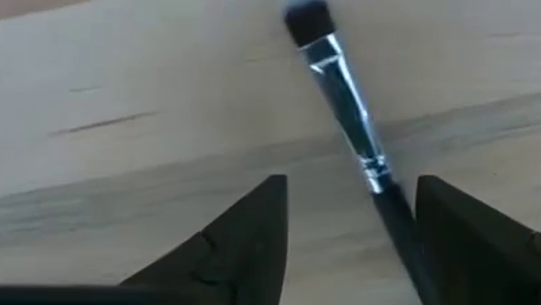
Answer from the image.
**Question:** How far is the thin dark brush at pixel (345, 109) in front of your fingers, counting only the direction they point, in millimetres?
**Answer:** 13mm.

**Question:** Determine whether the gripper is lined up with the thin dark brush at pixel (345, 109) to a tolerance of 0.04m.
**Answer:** Yes.

